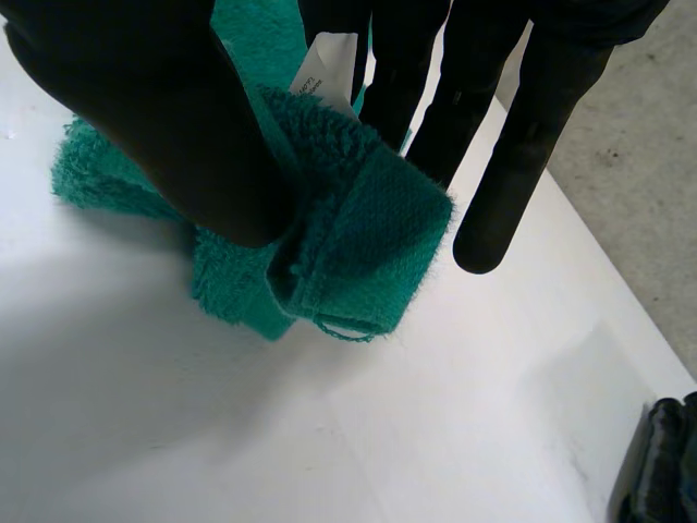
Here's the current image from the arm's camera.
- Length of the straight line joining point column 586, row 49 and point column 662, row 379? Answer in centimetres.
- 48.5 centimetres
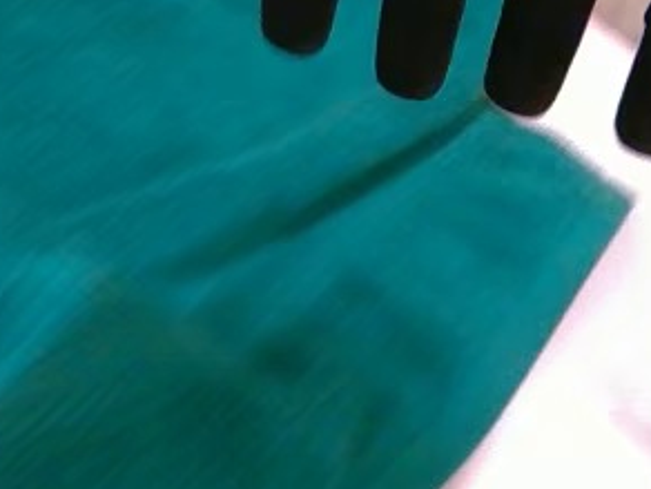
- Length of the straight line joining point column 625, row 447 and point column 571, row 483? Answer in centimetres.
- 3.4 centimetres
